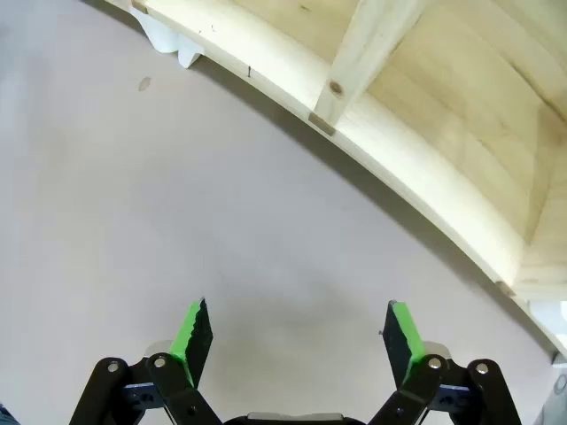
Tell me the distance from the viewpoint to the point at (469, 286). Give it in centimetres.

26.8

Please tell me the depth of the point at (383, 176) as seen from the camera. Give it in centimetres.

21.4

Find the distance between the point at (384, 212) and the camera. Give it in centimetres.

26.9

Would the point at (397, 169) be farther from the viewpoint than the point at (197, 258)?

Nope

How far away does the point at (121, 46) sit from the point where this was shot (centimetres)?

26.8

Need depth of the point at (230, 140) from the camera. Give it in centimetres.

26.4

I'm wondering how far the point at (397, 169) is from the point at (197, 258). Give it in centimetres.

16.4

